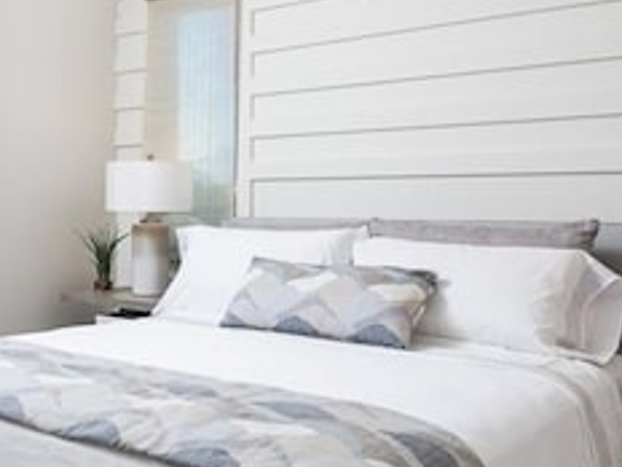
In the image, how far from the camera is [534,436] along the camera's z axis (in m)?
1.99

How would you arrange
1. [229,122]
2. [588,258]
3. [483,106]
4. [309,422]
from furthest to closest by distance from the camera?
[229,122]
[483,106]
[588,258]
[309,422]

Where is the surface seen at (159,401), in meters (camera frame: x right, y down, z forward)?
(-0.34, 0.37, 1.81)

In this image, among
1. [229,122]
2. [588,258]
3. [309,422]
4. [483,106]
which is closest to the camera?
[309,422]

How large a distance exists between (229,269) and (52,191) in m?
1.44

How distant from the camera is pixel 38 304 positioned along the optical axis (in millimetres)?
4242

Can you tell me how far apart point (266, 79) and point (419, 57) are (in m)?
0.79

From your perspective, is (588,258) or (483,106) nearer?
(588,258)

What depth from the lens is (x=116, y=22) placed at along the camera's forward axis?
15.2 ft

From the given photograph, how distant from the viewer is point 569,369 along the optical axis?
99.4 inches

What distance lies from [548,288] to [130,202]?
80.2 inches

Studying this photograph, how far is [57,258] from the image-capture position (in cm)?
434

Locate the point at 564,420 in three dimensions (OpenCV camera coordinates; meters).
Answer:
(0.61, 0.46, 2.17)

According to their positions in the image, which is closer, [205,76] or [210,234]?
[210,234]

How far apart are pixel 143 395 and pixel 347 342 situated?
1.03 meters

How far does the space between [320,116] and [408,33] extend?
0.53m

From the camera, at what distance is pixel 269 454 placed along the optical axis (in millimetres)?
1503

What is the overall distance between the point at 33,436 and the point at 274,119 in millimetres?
2483

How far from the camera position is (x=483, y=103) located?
3.45 meters

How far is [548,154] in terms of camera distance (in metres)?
3.31

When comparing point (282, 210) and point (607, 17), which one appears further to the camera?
point (282, 210)

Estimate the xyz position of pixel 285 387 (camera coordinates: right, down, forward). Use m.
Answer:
(-0.07, 0.38, 2.08)

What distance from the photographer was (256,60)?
13.3ft
